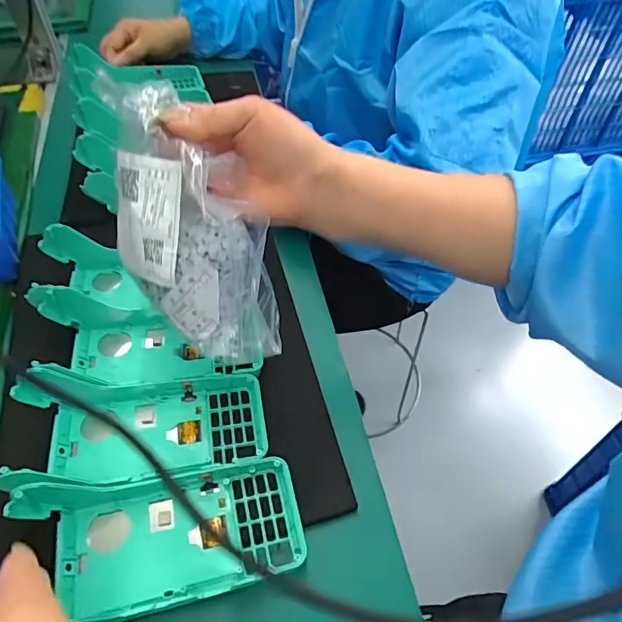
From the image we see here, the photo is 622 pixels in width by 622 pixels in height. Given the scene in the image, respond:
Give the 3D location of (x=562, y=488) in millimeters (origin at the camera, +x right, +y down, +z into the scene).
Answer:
(516, 364, 996)

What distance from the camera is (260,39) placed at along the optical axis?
82.1 centimetres

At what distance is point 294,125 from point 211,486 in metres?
0.251

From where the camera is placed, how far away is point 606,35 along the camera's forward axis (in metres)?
1.039

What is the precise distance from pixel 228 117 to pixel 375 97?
327mm

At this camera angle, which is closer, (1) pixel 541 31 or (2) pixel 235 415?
(2) pixel 235 415

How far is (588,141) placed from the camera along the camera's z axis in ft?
4.089

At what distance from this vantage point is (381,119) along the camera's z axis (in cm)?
60.0

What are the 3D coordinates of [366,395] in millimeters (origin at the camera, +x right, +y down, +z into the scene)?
(147, 224, 1288)

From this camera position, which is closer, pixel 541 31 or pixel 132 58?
pixel 541 31

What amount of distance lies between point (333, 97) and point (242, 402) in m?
0.396

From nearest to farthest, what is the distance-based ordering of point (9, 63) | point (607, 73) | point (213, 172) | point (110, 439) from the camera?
point (213, 172), point (110, 439), point (9, 63), point (607, 73)

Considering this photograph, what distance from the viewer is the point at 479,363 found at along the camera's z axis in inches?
51.29

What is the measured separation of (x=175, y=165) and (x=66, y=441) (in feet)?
0.726

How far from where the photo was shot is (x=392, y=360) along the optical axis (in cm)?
134.8

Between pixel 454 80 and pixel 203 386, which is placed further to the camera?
pixel 454 80

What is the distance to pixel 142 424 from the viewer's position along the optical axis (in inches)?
14.77

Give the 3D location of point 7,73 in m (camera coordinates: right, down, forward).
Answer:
(-0.454, -0.355, 0.728)

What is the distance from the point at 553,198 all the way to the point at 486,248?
5.2 cm

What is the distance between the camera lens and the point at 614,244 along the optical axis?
28.4cm

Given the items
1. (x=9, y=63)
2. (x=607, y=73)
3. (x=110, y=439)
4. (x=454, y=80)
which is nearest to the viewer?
(x=110, y=439)

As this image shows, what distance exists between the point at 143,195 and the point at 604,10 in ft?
3.652

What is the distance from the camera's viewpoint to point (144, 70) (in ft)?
2.345
